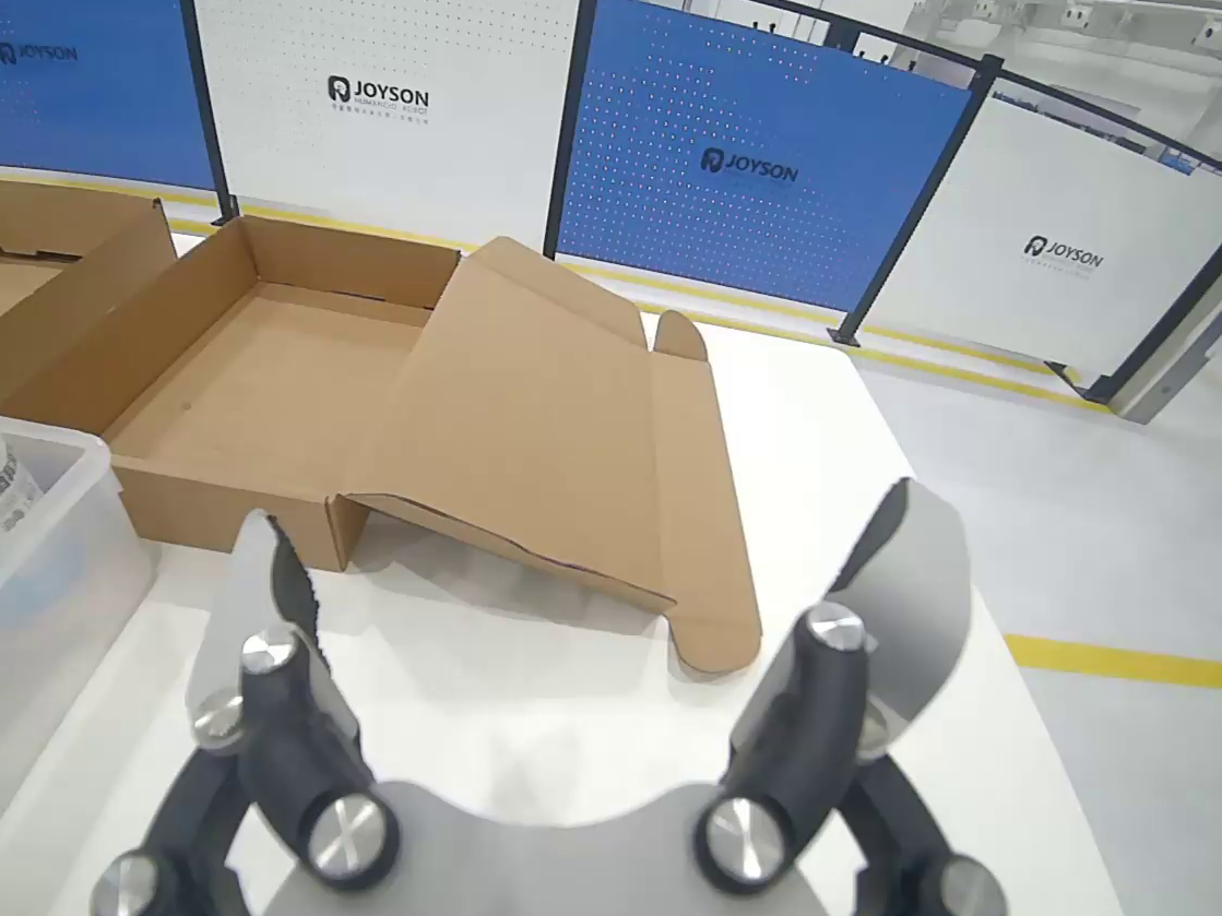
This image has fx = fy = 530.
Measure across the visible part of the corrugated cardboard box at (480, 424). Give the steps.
True size ≈ 48.1 cm
Edge pixels: (88, 331), (732, 485)
Size in the image = √((732 − 88)² + (485 − 331)²) = 662 px
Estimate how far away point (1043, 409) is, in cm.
227.7
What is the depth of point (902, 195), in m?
2.06
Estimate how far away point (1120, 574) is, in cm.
160.5
